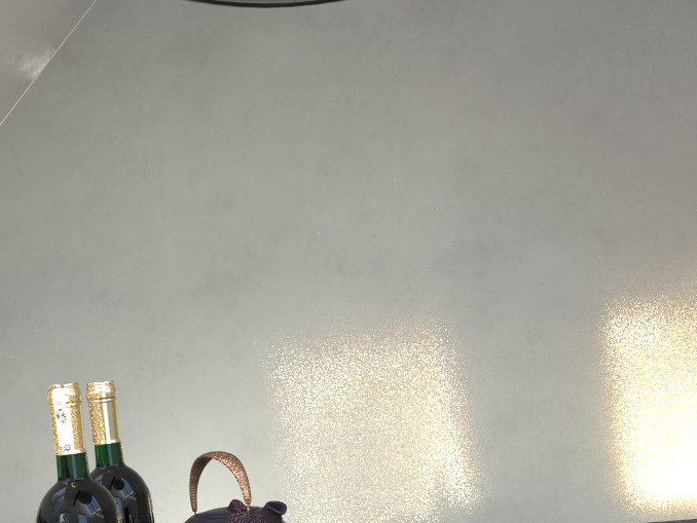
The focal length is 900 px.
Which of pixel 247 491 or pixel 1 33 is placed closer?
pixel 247 491

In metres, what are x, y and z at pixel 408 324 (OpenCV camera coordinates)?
(0.30, 0.32, 4.60)

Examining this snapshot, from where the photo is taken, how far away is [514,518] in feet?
14.6

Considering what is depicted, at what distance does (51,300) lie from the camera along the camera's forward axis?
481cm

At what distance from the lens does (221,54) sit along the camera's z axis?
4.86m

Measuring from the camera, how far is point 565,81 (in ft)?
15.3

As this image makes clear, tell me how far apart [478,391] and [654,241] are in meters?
1.12

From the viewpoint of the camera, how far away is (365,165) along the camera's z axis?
4712 mm

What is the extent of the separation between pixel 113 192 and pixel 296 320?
1.21 meters

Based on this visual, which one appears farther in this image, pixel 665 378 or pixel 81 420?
pixel 665 378

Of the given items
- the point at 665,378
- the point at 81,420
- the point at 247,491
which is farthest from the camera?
the point at 665,378

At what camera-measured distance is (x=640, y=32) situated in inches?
183

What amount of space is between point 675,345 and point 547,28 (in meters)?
1.69

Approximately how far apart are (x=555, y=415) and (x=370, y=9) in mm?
2259

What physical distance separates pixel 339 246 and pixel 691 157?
176 cm

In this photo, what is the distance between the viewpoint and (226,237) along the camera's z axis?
475cm

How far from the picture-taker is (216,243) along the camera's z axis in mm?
4753

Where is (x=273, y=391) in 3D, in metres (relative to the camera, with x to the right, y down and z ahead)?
(-0.39, 0.68, 4.64)

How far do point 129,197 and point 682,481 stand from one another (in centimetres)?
315

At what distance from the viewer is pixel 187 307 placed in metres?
4.73

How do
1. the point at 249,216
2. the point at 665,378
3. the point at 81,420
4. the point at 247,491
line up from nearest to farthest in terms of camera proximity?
the point at 81,420, the point at 247,491, the point at 665,378, the point at 249,216

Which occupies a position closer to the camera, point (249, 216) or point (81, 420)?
point (81, 420)

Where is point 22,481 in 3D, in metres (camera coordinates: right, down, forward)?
(-1.80, 1.20, 4.72)
